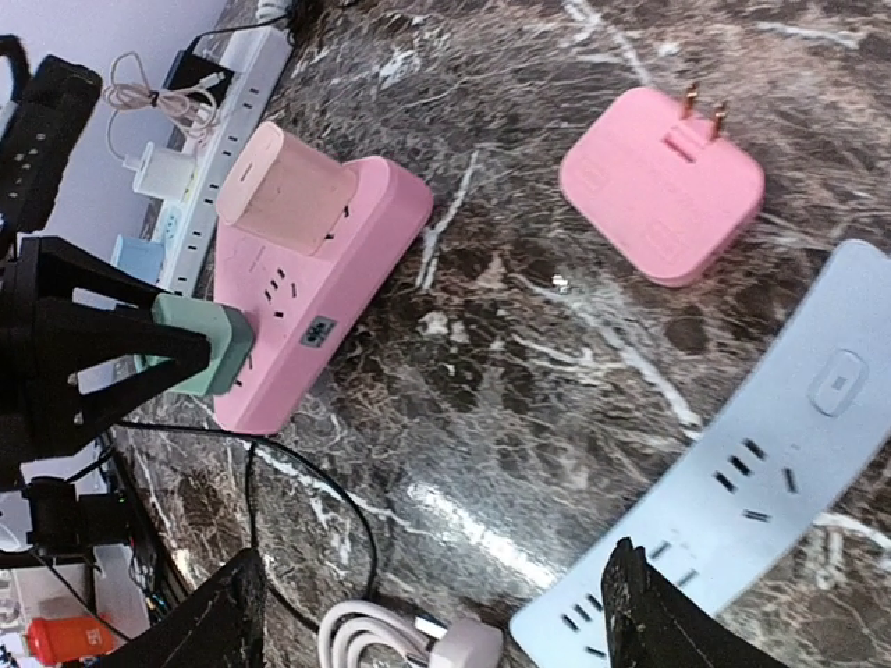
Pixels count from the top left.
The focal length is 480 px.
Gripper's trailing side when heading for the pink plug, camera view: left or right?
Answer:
Left
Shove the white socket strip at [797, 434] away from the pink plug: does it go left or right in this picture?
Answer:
Right
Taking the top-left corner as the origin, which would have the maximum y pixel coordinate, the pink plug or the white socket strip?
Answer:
The white socket strip
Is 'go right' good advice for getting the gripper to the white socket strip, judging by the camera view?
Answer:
Yes
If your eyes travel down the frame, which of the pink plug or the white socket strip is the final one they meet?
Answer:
The white socket strip
